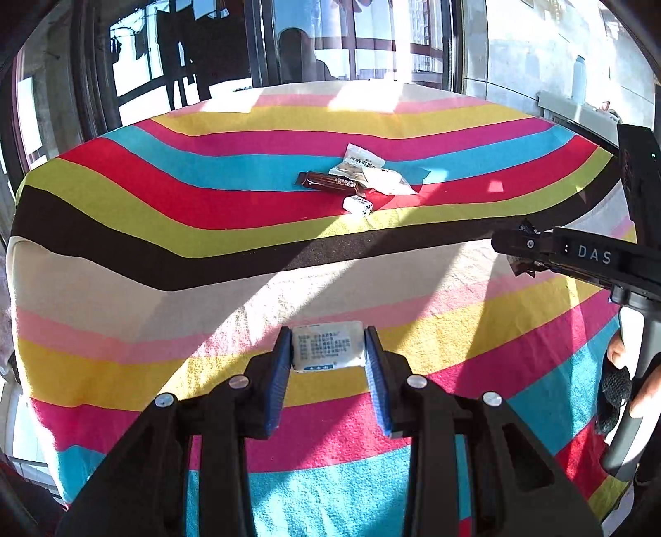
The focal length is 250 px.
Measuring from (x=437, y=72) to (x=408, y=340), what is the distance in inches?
32.40

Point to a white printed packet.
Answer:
(360,160)

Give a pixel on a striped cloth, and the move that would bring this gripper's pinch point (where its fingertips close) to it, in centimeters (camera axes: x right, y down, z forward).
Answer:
(165, 289), offset (-16.6, -1.6, 9.0)

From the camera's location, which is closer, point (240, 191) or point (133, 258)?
point (133, 258)

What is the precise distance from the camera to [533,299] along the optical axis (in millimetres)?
188

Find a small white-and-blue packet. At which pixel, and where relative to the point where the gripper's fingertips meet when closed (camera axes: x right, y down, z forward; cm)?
(357, 205), offset (3.5, -11.3, 16.7)

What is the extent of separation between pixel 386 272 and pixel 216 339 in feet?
0.518

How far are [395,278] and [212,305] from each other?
165mm

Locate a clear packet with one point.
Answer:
(388, 184)

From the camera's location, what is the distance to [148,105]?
4.729 ft

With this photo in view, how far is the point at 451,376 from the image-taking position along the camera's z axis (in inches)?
5.87

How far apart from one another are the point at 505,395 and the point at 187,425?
18.6 cm

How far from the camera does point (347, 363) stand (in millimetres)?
108

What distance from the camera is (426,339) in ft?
0.569

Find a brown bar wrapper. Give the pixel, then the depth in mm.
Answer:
(326, 182), 338 mm

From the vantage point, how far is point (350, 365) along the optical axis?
10.9cm

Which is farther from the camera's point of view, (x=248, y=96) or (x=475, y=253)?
(x=248, y=96)

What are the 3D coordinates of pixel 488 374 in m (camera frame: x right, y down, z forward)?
(0.114, 0.074, 0.145)

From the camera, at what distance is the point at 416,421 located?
0.064m

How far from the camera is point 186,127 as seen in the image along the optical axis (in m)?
0.303

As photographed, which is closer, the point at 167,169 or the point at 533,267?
the point at 533,267

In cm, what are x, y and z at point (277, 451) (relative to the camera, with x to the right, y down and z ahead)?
(-3.0, 10.7, 12.0)
